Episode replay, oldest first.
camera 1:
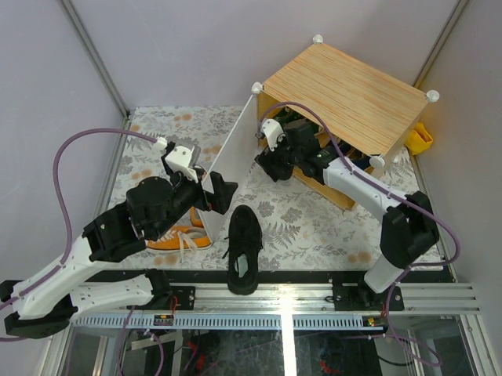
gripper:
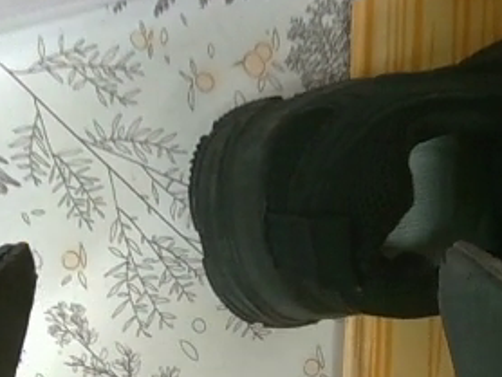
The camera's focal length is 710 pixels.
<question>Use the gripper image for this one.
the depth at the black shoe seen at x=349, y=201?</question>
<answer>About 21.1 cm.</answer>
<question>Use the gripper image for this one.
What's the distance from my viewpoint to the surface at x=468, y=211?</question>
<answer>That's 23.0 cm.</answer>
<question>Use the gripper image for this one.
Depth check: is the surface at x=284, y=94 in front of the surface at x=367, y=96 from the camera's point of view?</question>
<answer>no</answer>
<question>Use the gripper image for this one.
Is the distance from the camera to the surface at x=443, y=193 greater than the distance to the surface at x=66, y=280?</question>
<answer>no</answer>
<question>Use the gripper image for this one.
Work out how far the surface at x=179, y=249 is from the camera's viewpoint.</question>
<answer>It's about 30.9 cm away.</answer>
